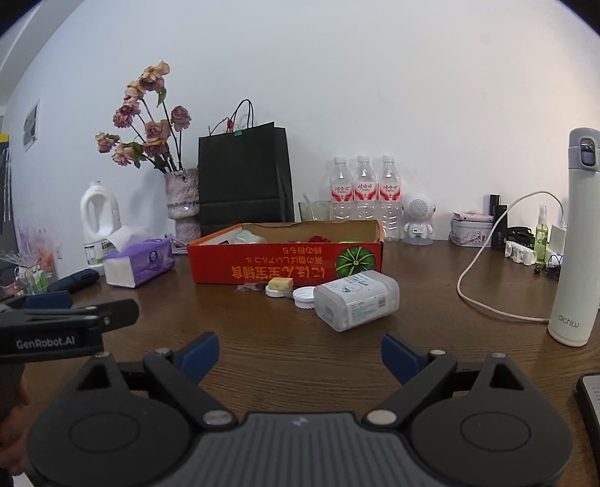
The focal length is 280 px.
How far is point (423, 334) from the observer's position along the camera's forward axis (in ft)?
0.909

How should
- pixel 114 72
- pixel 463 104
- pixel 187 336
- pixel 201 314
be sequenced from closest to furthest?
pixel 187 336, pixel 201 314, pixel 463 104, pixel 114 72

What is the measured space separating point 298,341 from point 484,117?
76.1 cm

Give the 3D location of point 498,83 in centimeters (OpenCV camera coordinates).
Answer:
(56.2, -53.1, 50.4)

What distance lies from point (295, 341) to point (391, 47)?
31.58 inches

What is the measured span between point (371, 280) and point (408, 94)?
0.603 metres

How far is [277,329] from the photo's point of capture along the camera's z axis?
31.6cm

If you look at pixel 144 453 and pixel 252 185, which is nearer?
pixel 144 453

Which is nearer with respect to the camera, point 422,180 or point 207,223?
point 422,180

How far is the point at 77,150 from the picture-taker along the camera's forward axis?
1015mm

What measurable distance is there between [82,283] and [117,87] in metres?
0.981

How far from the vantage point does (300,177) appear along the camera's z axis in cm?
76.9

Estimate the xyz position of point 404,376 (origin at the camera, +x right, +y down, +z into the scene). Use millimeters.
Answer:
(43, 45, 106)

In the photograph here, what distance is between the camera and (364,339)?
282 millimetres

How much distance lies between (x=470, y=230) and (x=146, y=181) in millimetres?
1109

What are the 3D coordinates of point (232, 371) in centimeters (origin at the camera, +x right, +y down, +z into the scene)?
(-6.4, 9.5, 24.4)

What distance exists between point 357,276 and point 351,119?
0.545m

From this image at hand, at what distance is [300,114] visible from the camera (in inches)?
27.91

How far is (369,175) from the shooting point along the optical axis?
2.244 ft

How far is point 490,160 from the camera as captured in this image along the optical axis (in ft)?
1.946

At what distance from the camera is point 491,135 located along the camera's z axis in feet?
1.869

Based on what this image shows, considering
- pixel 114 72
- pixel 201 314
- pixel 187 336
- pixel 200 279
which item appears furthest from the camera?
pixel 114 72
